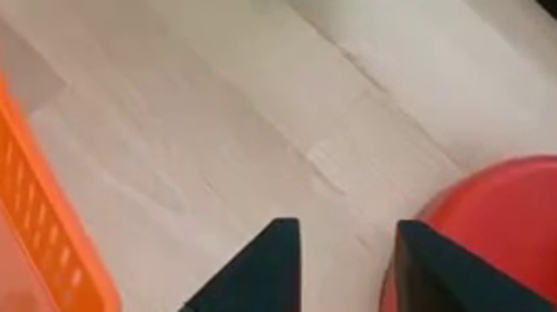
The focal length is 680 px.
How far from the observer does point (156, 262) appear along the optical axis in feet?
0.783

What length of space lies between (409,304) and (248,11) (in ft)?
0.699

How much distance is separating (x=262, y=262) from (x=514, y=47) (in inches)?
10.27

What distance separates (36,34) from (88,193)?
0.069 meters

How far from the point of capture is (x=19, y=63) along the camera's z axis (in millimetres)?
257

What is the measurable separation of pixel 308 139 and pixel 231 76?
40 mm

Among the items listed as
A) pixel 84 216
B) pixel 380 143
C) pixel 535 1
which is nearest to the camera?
pixel 84 216

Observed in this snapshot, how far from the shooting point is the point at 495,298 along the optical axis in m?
0.076

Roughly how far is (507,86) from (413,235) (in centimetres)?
22.7

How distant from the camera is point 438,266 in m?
0.086

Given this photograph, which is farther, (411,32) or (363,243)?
(411,32)

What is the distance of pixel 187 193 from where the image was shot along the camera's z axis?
0.824ft

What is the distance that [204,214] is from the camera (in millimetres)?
249

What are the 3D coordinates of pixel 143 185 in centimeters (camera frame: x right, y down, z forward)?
(-4.9, 1.1, 24.9)

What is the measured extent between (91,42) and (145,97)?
31 millimetres

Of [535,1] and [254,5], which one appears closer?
[254,5]

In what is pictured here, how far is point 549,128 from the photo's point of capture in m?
0.300

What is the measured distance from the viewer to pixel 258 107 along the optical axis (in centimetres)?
27.1

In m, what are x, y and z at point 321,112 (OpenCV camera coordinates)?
(0.017, -0.018, 0.277)

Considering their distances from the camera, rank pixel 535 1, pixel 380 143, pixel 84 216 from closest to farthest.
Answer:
pixel 84 216 → pixel 380 143 → pixel 535 1

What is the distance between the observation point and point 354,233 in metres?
0.259

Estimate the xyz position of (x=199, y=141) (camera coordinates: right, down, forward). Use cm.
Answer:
(-3.0, -0.6, 26.0)

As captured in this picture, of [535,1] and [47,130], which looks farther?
[535,1]
